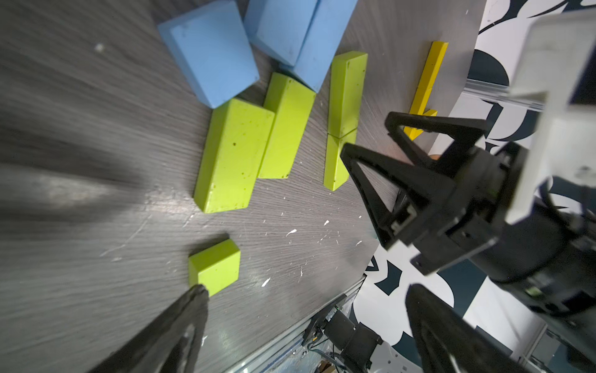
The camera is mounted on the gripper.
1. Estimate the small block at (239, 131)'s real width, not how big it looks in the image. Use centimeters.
3.1 centimeters
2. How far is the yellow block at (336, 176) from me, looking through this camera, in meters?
0.215 meters
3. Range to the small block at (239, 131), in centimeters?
10.8 centimeters
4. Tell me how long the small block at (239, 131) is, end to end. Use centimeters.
6.0 centimeters
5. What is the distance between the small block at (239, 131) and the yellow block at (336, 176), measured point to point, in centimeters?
12.8 centimeters
